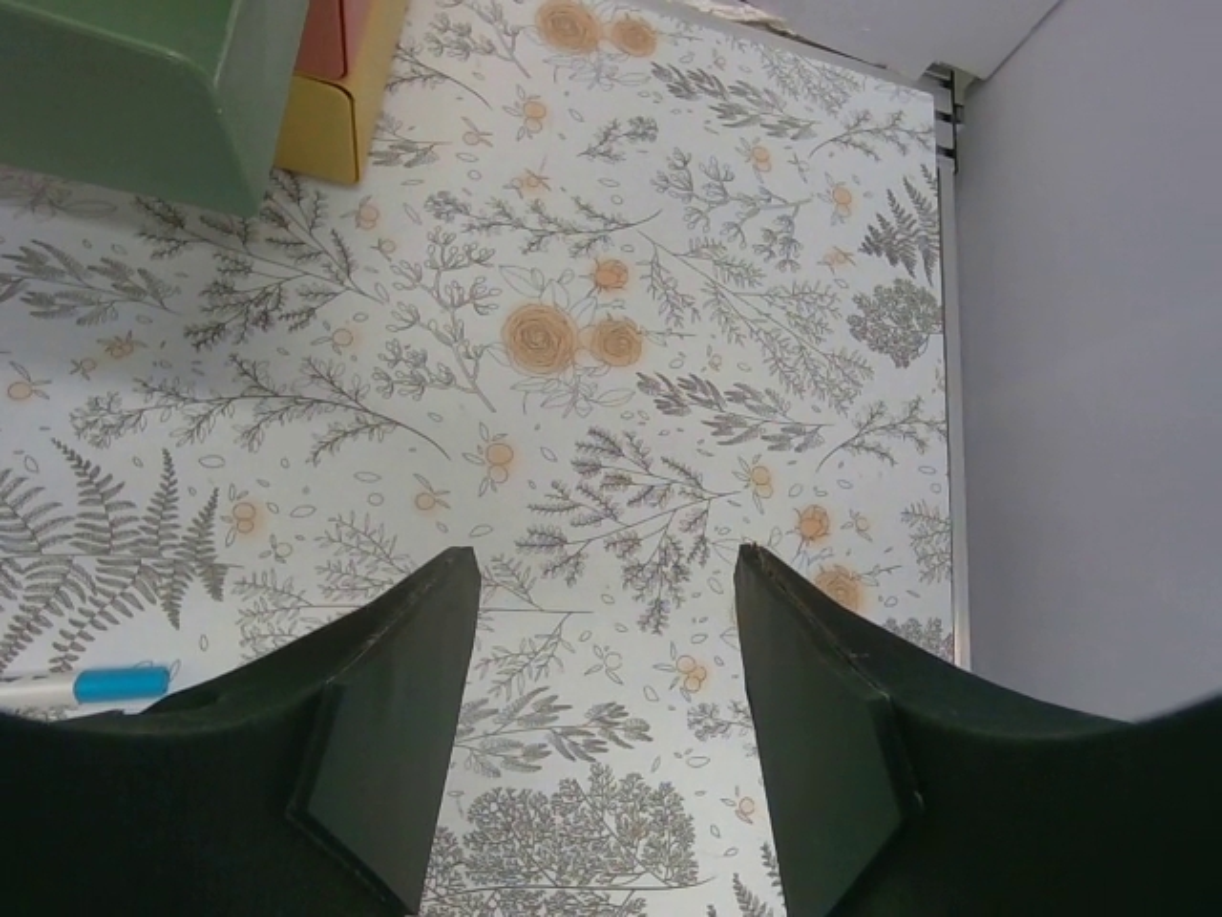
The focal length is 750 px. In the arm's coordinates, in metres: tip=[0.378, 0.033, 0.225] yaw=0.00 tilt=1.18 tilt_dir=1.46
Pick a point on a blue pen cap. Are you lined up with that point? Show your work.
Blue pen cap: pixel (100, 686)
Spot straight below the gripper: (494, 635)
Error right in the image ≈ -0.155 m
Error up in the image ≈ -0.024 m
Image right, in the arm's axes = (cos(yaw), sin(yaw)) = (cos(0.00), sin(0.00)) = (1.000, 0.000)
Image up, in the arm's axes = (-sin(yaw), cos(yaw)) = (0.000, 1.000)
Move = error right × image right + error up × image up = -0.155 × (1.000, 0.000) + (-0.024) × (0.000, 1.000) = (-0.155, -0.024) m
New position = tip + move = (0.378, 0.033) + (-0.155, -0.024) = (0.223, 0.009) m
Distance to move = √((-0.155)² + (-0.024)²) = 0.157 m
Lined up (within 0.02 m)? 0.157 ≥ 0.02, so no
